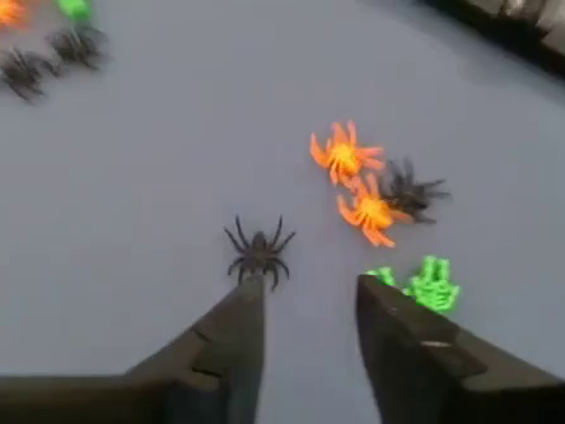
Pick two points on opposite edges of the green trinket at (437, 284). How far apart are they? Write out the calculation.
Real span ~ 1.9 cm
Edge pixels: (418, 270), (457, 298)
Span in the image = sqrt((457 - 418)**2 + (298 - 270)**2) = 48 px
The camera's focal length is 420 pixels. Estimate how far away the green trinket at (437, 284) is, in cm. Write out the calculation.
Depth = focal length * real span / span in the image = 420 * 1.9 / 48 = 16.6 cm
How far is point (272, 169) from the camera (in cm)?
19.6
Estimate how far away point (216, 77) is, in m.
0.22
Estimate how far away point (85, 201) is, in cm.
18.7
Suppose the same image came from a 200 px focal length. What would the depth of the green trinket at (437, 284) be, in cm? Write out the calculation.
Depth = focal length * real span / span in the image = 200 * 1.9 / 48 = 7.9 cm
